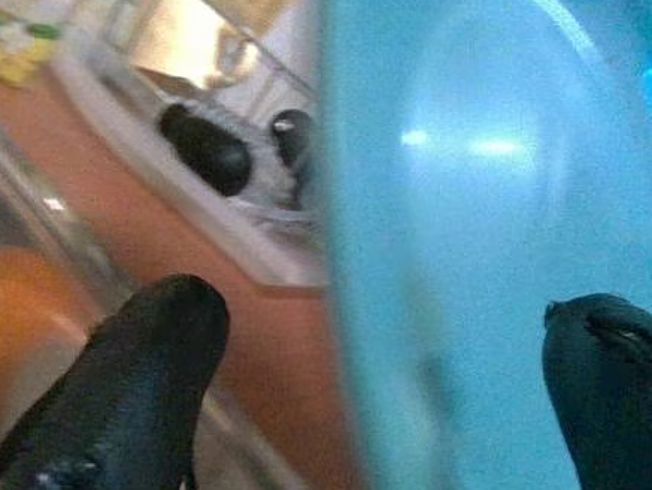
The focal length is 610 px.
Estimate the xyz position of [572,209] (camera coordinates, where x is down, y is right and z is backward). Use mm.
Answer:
(-10, 70, -172)

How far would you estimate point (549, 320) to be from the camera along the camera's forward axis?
0.312 ft

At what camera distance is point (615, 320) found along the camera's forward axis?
8.5 centimetres

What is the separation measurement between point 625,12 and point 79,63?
16.21 inches

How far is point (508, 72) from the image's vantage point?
156mm

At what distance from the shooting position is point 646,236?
0.658ft

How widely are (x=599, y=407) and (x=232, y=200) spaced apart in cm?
38.8

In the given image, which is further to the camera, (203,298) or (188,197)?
(188,197)

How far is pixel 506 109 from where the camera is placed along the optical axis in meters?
0.155

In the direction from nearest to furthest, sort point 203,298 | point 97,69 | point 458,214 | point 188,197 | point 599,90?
1. point 203,298
2. point 458,214
3. point 599,90
4. point 188,197
5. point 97,69

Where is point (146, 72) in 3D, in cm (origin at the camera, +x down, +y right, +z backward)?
(-14.6, -15.2, -51.2)

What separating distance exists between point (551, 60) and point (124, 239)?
0.767ft

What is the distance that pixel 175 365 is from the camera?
7.8 cm

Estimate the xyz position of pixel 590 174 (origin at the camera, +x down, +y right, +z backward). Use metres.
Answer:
(-0.021, 0.080, -0.183)

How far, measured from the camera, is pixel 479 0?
146mm

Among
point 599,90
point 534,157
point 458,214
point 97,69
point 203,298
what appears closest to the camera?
point 203,298

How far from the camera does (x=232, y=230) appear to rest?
411mm

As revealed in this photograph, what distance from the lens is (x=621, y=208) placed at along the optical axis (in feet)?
0.637

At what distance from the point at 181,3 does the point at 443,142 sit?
44.0cm

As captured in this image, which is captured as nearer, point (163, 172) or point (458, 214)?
point (458, 214)

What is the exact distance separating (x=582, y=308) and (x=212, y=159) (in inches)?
13.96

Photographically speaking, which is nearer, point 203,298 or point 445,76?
point 203,298
